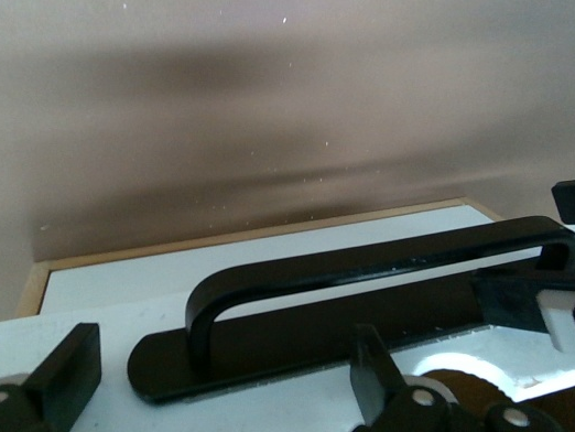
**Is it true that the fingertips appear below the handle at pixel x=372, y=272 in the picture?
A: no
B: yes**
B

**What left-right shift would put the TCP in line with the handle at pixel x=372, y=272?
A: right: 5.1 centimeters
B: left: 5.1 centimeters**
A

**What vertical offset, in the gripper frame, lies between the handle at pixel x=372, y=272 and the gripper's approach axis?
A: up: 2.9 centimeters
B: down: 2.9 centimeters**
A

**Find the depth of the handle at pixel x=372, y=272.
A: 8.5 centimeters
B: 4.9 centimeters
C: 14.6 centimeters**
C

